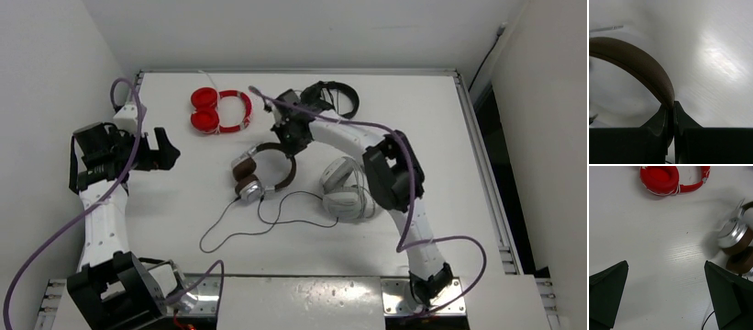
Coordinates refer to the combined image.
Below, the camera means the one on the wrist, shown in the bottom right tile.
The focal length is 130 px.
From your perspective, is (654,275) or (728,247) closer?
(728,247)

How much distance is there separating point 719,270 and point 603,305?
0.307 ft

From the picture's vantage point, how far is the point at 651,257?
32.4 centimetres

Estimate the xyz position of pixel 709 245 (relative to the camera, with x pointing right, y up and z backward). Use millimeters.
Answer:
(102, 7, -355)

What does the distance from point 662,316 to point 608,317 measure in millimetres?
230

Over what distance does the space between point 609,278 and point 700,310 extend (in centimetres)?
28.2

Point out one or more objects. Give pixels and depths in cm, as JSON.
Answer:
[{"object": "headphones", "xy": [739, 239], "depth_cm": 27.5}]

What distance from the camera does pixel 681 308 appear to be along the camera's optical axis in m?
0.32

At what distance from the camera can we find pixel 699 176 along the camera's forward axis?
1.245 feet

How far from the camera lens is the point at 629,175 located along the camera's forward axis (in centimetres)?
34.5

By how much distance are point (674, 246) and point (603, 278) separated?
24.8cm

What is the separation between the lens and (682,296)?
324 mm

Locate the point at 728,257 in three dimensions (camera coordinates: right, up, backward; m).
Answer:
(0.156, -0.026, -0.359)

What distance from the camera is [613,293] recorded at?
0.379ft

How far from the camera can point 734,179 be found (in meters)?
0.40

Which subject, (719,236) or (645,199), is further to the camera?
(645,199)

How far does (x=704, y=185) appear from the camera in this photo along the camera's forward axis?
380 mm

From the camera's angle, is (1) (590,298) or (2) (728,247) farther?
(2) (728,247)
